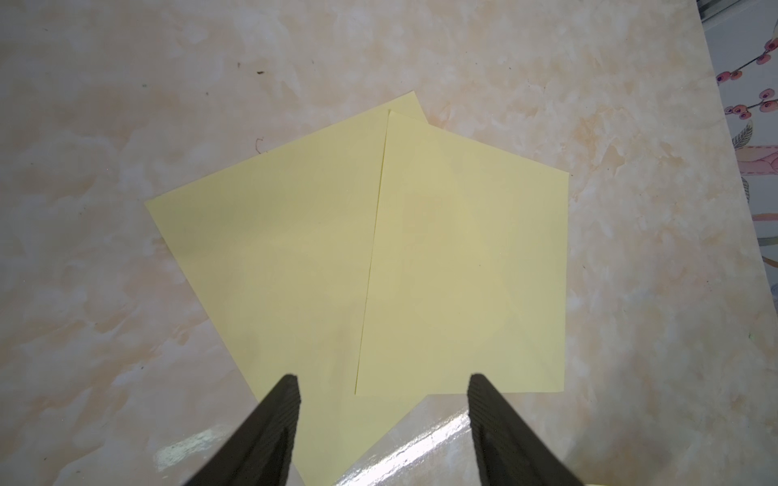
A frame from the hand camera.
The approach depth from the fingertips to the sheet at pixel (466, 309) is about 11 centimeters.
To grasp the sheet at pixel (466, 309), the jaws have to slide right.
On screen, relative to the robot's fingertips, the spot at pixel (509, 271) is higher.
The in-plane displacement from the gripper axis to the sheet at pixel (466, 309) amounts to 7 centimeters right and 6 centimeters down.
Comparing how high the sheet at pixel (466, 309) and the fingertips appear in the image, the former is higher.
